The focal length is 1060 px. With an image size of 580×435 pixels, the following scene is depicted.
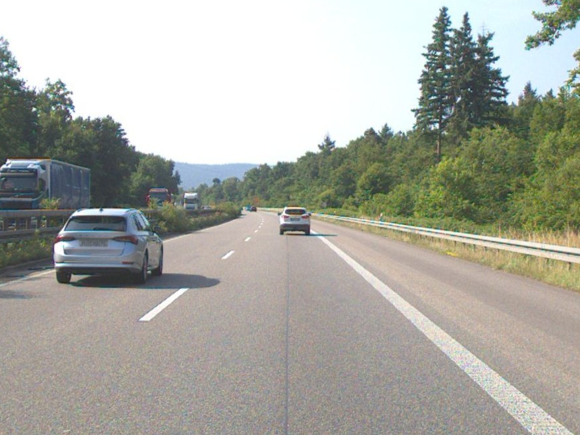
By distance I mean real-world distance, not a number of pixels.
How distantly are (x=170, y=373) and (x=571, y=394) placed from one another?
3.71 m

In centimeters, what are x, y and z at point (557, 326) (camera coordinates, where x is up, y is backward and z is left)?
(-143, -1464, -371)

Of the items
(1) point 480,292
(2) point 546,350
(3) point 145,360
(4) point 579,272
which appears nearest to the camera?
(3) point 145,360

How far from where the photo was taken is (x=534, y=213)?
59.1 meters

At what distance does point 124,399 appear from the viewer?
8.69m

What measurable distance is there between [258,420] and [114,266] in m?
11.5

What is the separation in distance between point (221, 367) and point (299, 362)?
934mm

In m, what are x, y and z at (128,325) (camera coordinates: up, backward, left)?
(-1.36, -14.06, 2.13)

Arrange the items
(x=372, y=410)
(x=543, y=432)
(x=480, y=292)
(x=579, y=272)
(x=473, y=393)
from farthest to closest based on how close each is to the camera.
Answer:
(x=579, y=272), (x=480, y=292), (x=473, y=393), (x=372, y=410), (x=543, y=432)

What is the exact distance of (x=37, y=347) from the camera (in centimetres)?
1183

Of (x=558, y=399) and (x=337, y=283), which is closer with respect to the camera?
(x=558, y=399)

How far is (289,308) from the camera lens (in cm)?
1687

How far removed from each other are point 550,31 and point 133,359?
29733 mm

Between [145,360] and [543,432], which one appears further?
[145,360]

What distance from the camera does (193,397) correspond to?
8.80m

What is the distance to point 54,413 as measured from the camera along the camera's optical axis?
8062mm

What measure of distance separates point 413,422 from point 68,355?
4669 mm

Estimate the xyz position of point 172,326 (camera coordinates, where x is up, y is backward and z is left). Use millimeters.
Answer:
(-1369, -14157, 1560)

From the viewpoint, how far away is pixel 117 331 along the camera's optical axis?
44.0 ft

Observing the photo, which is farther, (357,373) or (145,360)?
(145,360)

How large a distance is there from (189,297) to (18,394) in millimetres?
9745

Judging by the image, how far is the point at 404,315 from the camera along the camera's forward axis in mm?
15881

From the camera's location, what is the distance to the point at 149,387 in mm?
9301
